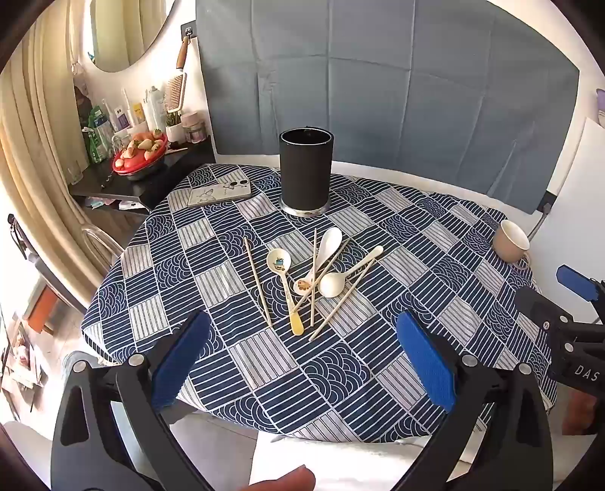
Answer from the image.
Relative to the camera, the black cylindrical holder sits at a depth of 0.384 m.
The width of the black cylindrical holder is 0.098 m.
